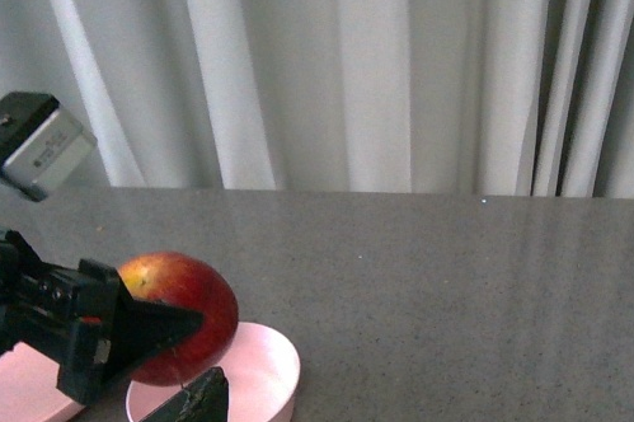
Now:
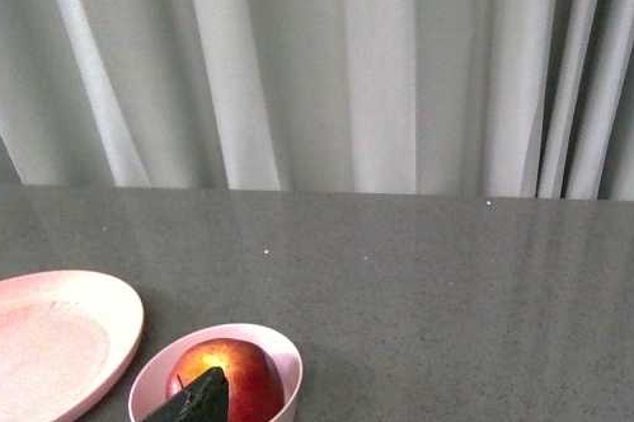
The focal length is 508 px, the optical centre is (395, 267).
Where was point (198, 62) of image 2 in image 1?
[192, 62]
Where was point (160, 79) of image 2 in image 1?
[154, 79]
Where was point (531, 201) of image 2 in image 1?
[526, 199]
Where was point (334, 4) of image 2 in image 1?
[328, 3]
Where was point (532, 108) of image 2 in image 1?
[527, 106]
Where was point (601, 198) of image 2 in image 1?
[596, 196]
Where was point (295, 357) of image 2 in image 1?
[293, 356]
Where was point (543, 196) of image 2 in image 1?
[538, 194]
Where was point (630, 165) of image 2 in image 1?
[625, 163]
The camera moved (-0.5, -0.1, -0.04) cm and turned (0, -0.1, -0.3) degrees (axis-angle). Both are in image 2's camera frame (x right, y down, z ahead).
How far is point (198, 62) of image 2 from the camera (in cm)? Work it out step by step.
In image 1: (192, 62)
Lens distortion: small
Without the rotation = (192, 62) rotated by (0, 0.1, 0.3) degrees = (194, 61)
Parallax in x = 194 - 198 = -4 px, too small to triangulate
Estimated depth ≈ 67.3 cm
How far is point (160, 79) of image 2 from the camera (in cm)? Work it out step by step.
In image 1: (154, 79)
Lens distortion: small
Without the rotation = (154, 79) rotated by (0, 0.1, 0.3) degrees = (156, 78)
Parallax in x = 156 - 160 = -4 px, too small to triangulate
Estimated depth ≈ 67.9 cm
